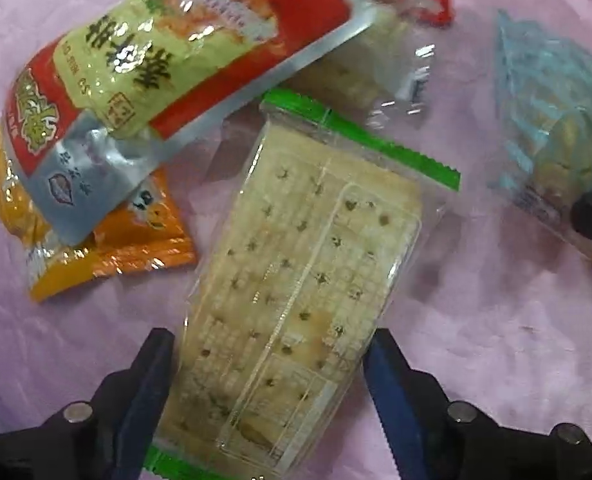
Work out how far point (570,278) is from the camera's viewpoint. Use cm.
12.5 cm
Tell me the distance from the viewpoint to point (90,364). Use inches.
5.1 in
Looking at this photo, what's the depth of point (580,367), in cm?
12.2 cm
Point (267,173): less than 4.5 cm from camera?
No
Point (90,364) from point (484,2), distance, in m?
0.220 m
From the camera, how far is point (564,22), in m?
0.134 m
